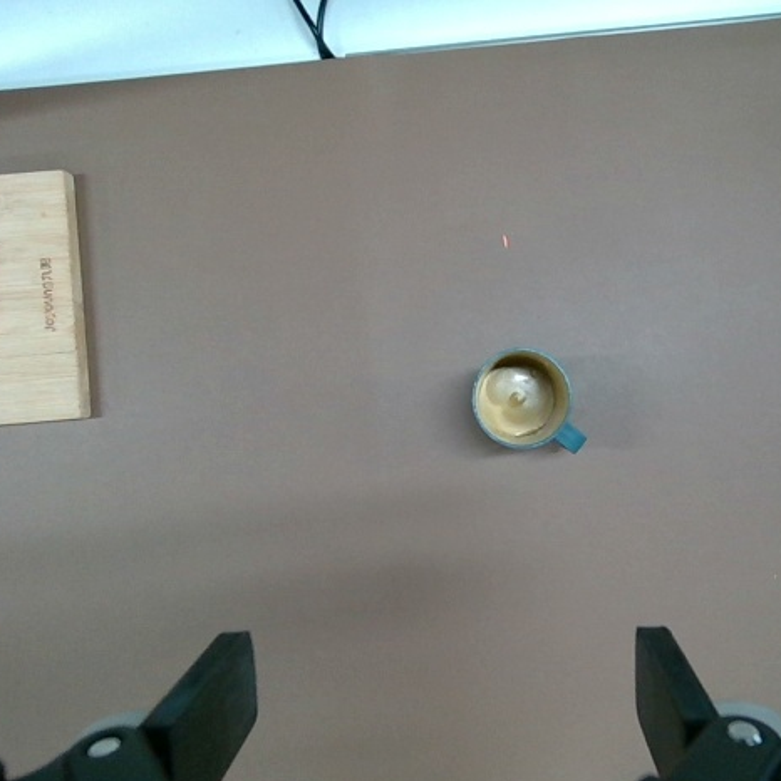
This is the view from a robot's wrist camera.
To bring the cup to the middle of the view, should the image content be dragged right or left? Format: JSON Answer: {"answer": "left"}
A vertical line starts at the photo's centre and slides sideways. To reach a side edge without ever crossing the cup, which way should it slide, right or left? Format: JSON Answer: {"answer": "left"}
